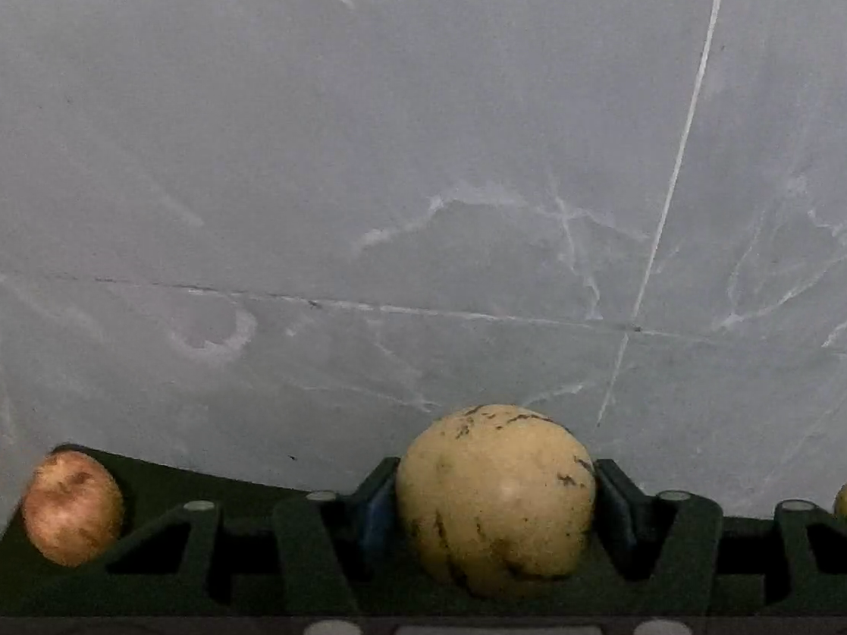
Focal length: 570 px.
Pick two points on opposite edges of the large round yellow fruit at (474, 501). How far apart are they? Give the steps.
Real size ≈ 4.3 cm
Edge pixels: (396, 507), (596, 494)
Size in the image = sqrt((596 - 396)^2 + (507 - 494)^2) = 200 px
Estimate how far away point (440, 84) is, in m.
0.18
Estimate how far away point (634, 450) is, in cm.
27.5
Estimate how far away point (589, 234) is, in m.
0.21
